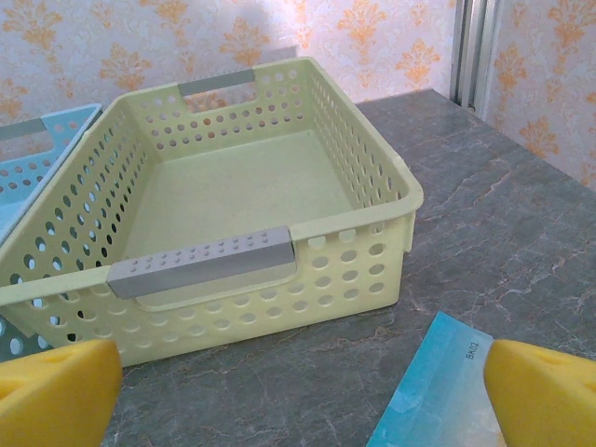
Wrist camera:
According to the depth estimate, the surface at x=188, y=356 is 21.3 cm from the camera.
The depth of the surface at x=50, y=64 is 40.5 cm.
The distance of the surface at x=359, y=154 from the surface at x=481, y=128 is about 20.5 cm.
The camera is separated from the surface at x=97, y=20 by 38.9 cm.
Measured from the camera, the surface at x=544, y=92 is 38.2 cm away.
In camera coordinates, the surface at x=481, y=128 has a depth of 38.0 cm.
